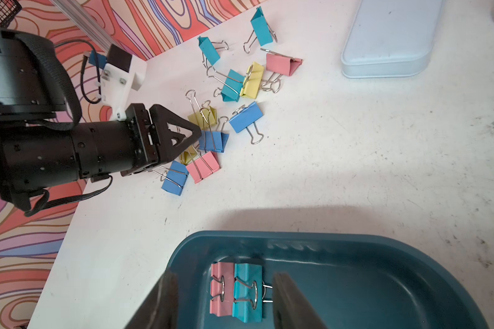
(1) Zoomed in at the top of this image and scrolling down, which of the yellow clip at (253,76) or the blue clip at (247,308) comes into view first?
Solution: the yellow clip
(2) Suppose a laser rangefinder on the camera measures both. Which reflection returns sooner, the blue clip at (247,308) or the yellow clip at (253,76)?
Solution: the blue clip
